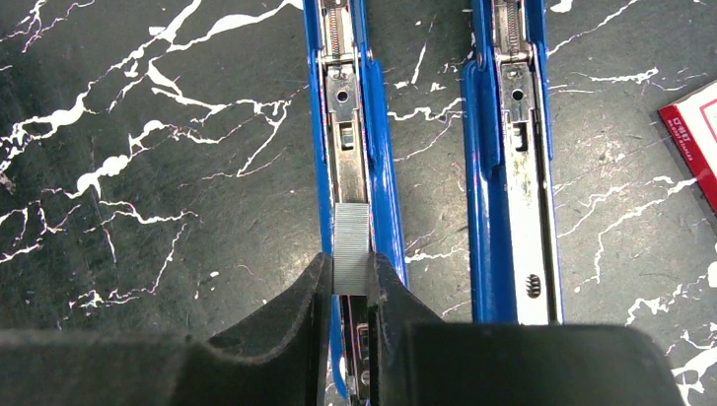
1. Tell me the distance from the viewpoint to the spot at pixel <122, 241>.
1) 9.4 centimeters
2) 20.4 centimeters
2) 20.4 centimeters
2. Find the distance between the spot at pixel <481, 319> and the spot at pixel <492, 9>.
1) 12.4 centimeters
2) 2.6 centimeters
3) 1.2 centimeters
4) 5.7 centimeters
1) 12.4 centimeters
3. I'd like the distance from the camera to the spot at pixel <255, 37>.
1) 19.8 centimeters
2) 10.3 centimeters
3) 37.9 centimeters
1) 19.8 centimeters
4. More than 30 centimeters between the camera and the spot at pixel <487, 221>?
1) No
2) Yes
1) No
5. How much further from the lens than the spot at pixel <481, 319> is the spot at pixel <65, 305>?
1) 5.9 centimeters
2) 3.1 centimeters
2) 3.1 centimeters
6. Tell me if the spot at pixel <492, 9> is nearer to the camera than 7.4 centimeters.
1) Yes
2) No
2) No
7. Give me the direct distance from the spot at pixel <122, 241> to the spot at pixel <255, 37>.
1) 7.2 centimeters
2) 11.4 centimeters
2) 11.4 centimeters
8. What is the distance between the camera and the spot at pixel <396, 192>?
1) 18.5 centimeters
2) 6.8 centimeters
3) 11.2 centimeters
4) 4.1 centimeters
1) 18.5 centimeters
